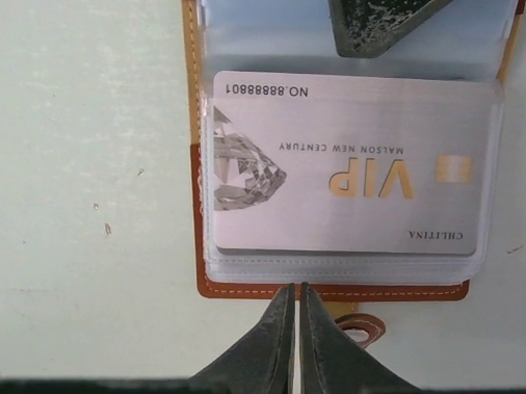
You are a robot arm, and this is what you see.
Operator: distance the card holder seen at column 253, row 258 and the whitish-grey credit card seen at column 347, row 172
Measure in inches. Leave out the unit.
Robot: 1.6
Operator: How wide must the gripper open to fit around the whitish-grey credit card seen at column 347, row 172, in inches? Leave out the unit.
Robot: 2.1
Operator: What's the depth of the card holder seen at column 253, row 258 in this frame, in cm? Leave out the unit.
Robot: 14.6
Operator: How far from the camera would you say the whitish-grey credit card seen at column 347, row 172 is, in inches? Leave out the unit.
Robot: 5.5
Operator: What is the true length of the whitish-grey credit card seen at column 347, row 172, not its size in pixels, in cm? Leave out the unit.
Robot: 8.8
